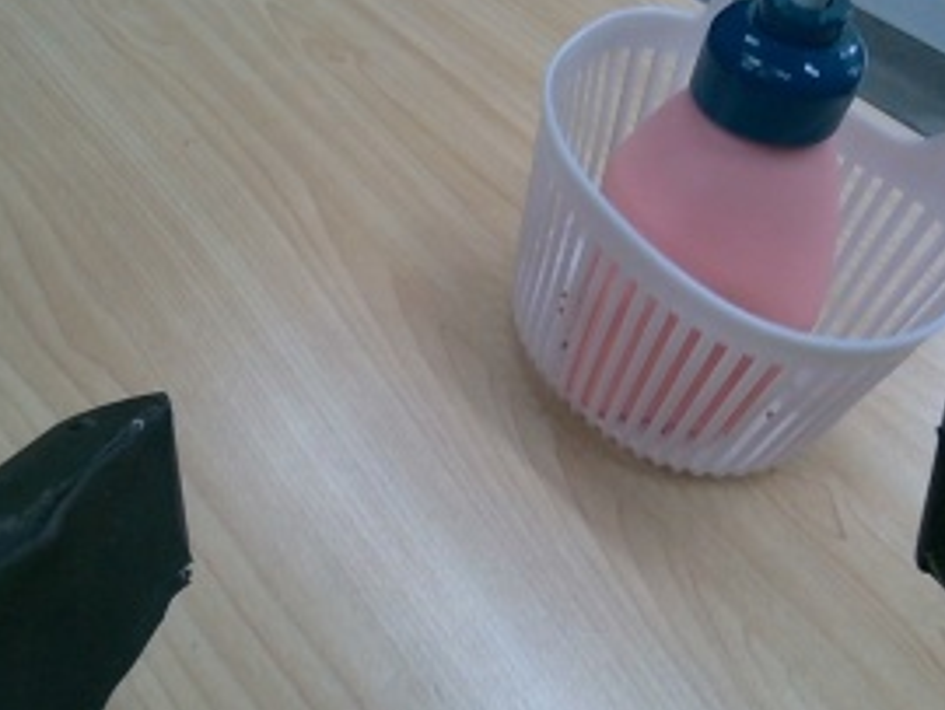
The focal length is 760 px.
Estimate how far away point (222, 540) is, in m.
0.234
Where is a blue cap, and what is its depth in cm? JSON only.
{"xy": [782, 61], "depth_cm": 17.0}
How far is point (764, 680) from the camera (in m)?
0.221
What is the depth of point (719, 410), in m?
0.214
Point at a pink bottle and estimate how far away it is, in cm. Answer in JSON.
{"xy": [722, 201], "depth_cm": 18.8}
